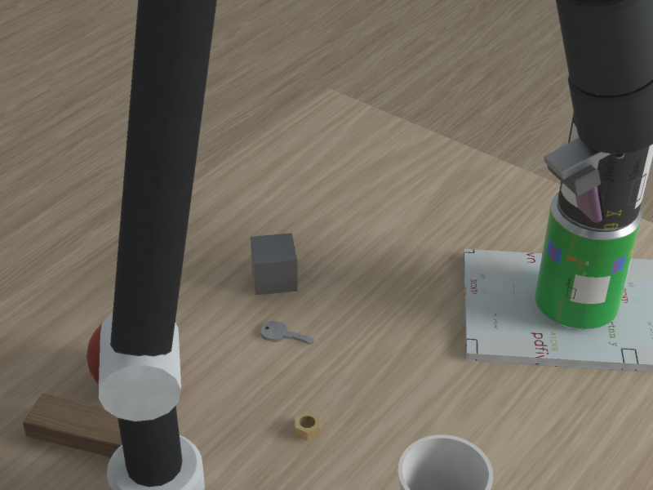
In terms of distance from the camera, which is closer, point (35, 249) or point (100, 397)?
point (100, 397)

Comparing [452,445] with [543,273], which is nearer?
[452,445]

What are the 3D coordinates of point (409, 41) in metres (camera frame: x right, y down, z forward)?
(0.237, -0.583, 3.169)

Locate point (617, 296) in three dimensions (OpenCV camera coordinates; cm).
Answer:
(24.9, 4.4, 94.8)

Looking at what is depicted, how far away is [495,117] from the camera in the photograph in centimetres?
287.2

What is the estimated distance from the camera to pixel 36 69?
3.03 meters

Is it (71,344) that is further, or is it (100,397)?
(71,344)

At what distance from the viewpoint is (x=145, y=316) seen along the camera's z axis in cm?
69.3

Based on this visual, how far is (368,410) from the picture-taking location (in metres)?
0.90

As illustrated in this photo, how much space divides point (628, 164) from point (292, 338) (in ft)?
1.05

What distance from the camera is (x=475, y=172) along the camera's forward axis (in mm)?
1156

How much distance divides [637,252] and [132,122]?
0.61 metres

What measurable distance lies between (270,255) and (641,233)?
0.37 meters

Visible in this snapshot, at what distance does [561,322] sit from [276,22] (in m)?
2.42

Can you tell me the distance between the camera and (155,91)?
0.59 meters

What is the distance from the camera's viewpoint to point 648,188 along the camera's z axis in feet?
8.67

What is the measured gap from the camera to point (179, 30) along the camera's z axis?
570 mm

